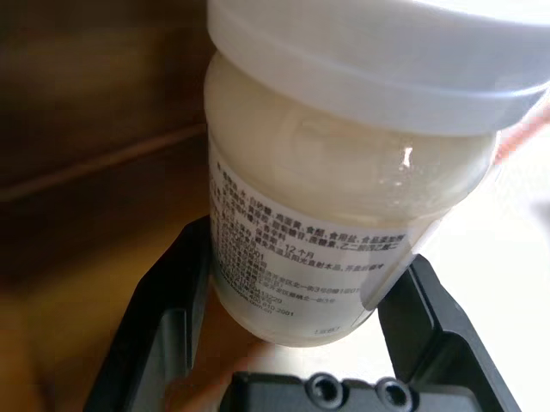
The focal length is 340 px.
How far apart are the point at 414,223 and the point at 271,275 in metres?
0.029

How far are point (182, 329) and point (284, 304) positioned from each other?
22mm

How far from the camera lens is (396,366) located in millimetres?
83

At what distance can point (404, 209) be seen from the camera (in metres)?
0.055

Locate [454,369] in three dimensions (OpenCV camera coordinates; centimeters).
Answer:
(3.7, 3.3, 6.8)

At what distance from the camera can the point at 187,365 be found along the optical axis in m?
0.076

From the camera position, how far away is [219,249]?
76mm

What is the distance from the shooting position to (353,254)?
6.1 centimetres

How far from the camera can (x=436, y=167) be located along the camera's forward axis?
5.4 cm

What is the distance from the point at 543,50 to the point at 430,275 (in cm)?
4.8

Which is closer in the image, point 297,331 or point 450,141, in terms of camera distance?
point 450,141

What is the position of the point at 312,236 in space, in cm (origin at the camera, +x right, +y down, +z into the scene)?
(0.6, 0.5, 5.8)

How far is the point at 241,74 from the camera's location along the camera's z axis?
5.5 centimetres

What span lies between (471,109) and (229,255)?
52mm

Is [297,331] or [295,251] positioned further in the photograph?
[297,331]

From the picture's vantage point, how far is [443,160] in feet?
0.178

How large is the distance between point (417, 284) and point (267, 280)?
0.112ft

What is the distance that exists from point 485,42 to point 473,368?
5.7 cm

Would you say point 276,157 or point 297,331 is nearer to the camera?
point 276,157

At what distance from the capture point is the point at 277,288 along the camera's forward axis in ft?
0.231

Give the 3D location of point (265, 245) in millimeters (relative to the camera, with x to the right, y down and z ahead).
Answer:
(-2, 7, 63)
